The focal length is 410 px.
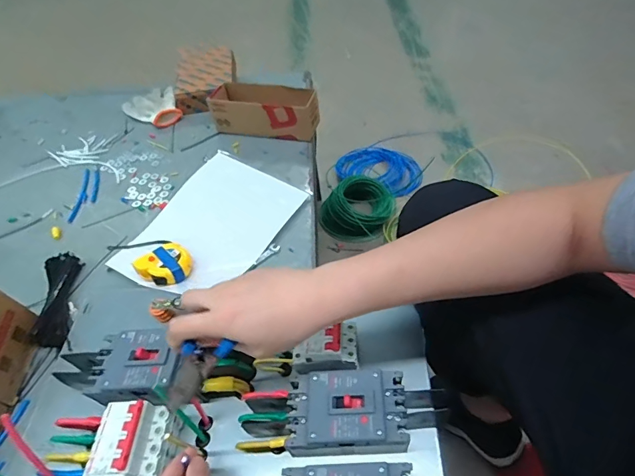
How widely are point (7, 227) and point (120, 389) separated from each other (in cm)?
53.9

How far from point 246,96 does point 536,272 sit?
0.78 meters

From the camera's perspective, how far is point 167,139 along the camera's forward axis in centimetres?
98.0

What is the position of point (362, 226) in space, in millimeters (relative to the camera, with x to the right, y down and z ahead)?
(139, -35, 1231)

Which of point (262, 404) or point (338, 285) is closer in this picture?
point (338, 285)

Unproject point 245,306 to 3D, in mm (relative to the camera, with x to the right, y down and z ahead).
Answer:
(-67, 64, 387)

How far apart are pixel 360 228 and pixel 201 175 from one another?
1.870 feet

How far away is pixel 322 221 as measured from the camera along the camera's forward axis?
1316mm

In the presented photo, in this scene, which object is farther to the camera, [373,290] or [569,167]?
[569,167]

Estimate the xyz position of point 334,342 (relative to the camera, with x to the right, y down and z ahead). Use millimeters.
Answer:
(20, 121, 474)

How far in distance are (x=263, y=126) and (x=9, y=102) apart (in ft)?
2.52

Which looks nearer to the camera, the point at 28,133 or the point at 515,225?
the point at 515,225

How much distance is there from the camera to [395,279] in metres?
0.38

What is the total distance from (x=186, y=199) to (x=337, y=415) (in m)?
0.51

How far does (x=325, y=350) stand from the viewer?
0.48 m

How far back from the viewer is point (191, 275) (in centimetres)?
66.9

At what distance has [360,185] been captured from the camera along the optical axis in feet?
4.35

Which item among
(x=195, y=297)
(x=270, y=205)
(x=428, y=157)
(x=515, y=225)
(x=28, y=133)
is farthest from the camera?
(x=428, y=157)

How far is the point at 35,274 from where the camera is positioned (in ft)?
2.40

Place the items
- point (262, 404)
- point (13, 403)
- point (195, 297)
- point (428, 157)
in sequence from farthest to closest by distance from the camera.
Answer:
point (428, 157) → point (13, 403) → point (262, 404) → point (195, 297)

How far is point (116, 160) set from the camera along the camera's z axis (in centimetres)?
94.4

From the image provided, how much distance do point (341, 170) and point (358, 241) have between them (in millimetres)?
349

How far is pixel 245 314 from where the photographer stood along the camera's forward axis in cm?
38.6
